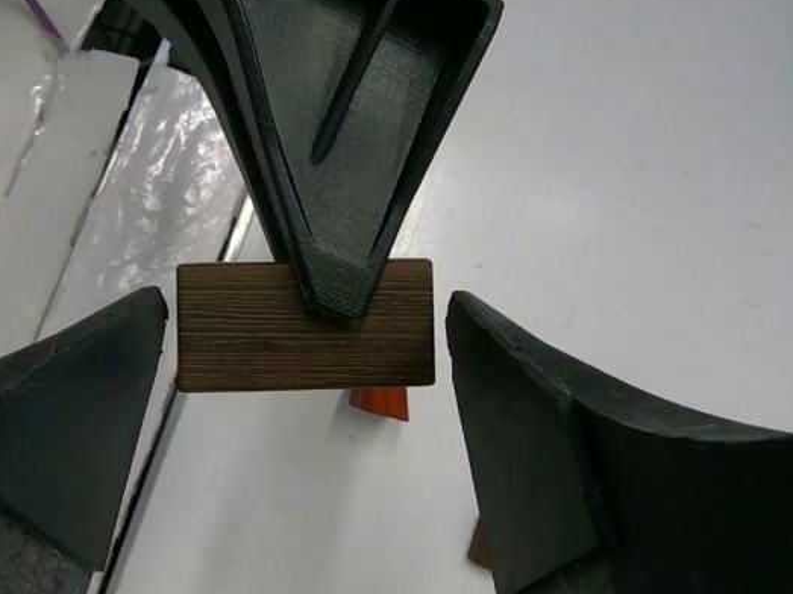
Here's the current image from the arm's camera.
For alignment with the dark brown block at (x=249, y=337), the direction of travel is left.
